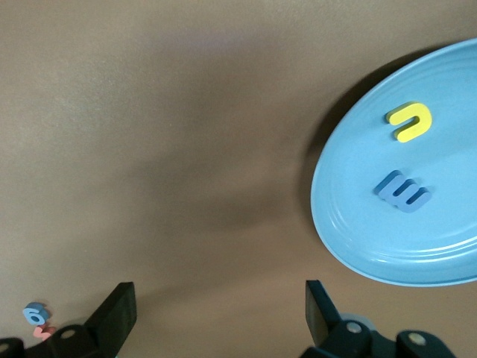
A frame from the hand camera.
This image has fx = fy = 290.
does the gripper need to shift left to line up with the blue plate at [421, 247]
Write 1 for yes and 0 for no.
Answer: 0
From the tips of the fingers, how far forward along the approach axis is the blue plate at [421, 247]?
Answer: 0.085 m or so.
